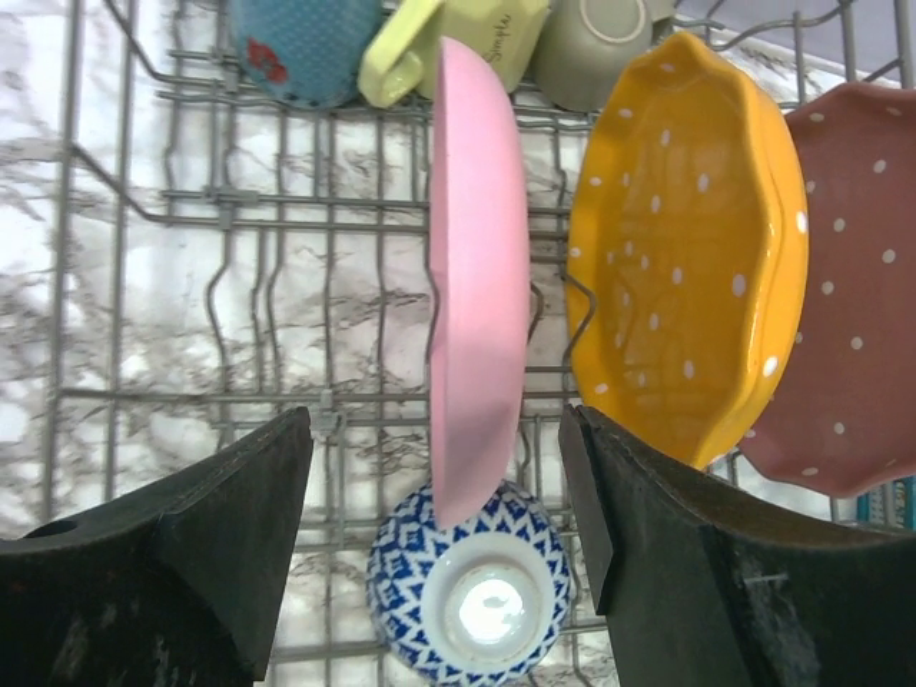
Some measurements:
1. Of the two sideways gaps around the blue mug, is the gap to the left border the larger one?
no
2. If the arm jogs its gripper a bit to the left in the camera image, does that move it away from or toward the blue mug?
toward
